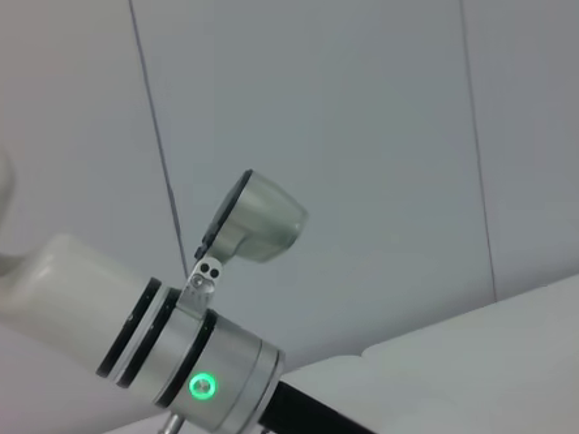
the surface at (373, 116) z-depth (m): 0.864
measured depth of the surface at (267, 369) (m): 0.439
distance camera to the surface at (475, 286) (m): 0.952
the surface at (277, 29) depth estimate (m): 0.807
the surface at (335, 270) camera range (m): 0.875
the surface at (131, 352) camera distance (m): 0.421
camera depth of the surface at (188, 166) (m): 0.793
